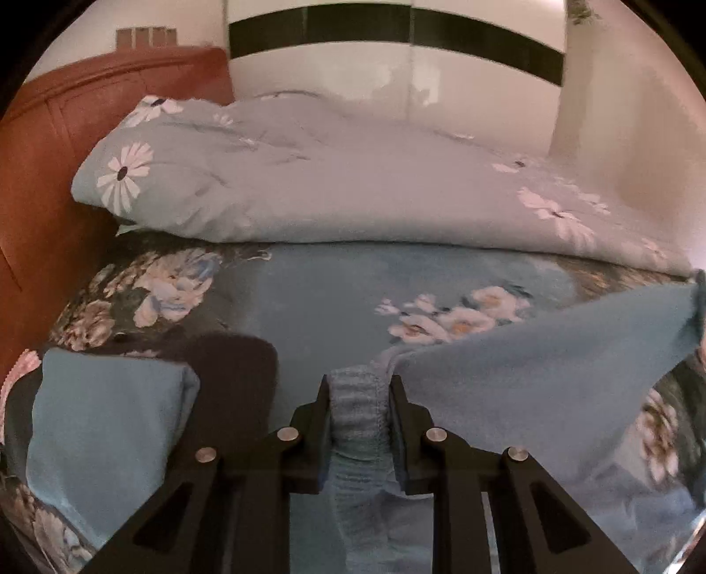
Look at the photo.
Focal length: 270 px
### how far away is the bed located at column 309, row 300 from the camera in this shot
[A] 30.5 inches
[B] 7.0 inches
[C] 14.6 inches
C

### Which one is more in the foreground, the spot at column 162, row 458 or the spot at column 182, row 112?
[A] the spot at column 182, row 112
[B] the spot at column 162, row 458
B

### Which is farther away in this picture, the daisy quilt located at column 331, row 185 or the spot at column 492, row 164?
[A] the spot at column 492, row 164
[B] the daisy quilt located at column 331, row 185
A

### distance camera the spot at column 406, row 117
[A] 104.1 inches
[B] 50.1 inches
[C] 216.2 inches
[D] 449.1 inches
B

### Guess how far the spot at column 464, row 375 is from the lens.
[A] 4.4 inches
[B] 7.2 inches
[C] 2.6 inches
B

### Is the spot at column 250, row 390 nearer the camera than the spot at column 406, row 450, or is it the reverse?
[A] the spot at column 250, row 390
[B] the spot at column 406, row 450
B

